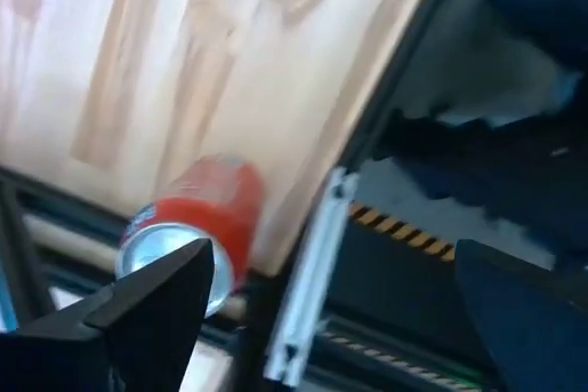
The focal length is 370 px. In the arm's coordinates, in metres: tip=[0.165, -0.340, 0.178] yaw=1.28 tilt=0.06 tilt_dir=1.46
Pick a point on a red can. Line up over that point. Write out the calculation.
Red can: at (209, 205)
Where the gripper would land: (302, 135)
Gap right in the image ≈ -0.054 m
Gap up in the image ≈ -0.015 m
Image right, in the arm's axes = (cos(yaw), sin(yaw)) = (cos(1.28), sin(1.28)) = (0.287, 0.958)
Image up, in the arm's axes = (-sin(yaw), cos(yaw)) = (-0.958, 0.287)
Move = gap right × image right + gap up × image up = -0.054 × (0.287, 0.958) + (-0.015) × (-0.958, 0.287) = (-0.001, -0.056) m
Target = tip + move = (0.165, -0.340) + (-0.001, -0.056) = (0.164, -0.396) m
Distance to move = √((-0.001)² + (-0.056)²) = 0.056 m
Already lined up (within 0.02 m)? 0.056 ≥ 0.02, so no
